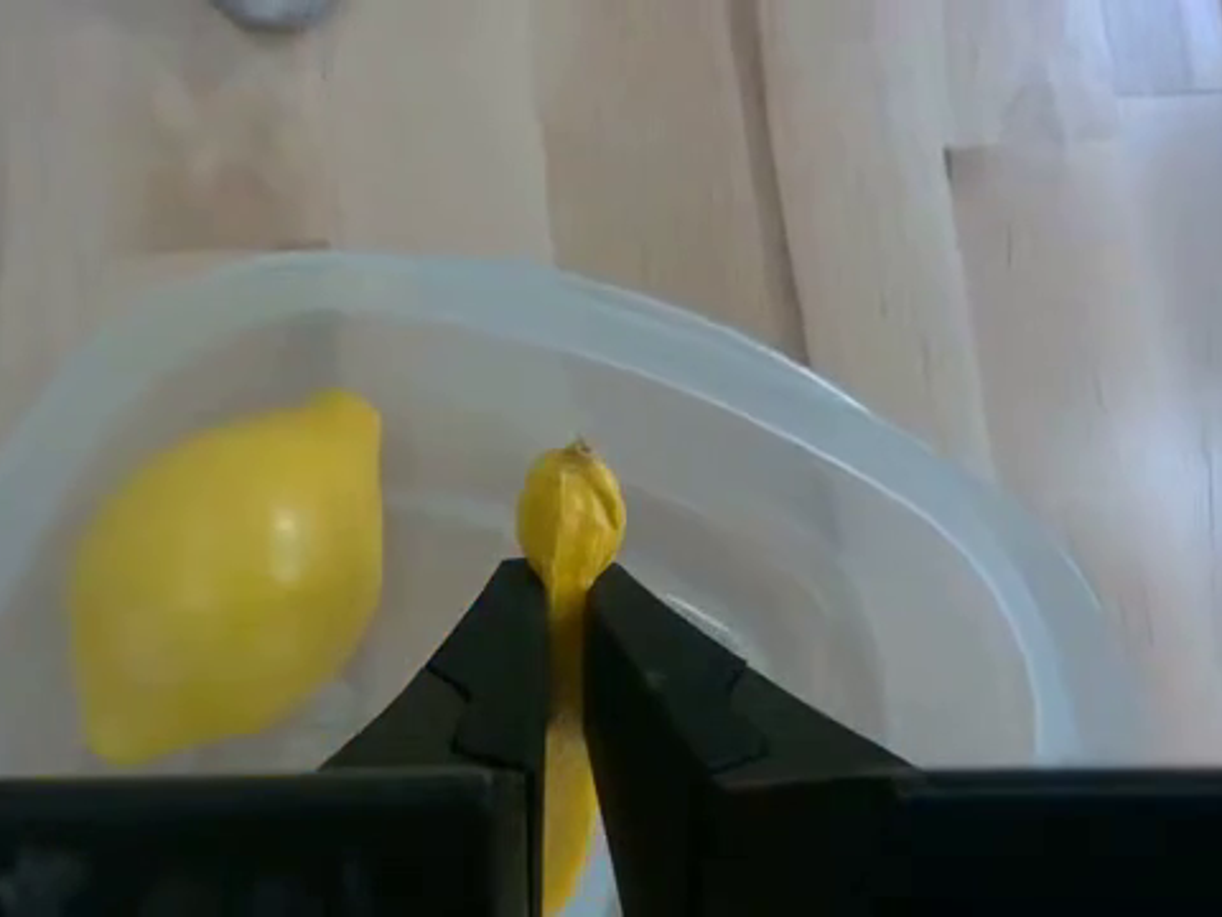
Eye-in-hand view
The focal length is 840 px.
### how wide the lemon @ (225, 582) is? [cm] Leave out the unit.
4.4

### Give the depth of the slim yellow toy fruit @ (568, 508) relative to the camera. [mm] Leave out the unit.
103

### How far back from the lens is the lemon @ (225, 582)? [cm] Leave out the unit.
11.2

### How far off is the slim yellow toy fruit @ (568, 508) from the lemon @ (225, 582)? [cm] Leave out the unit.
4.8

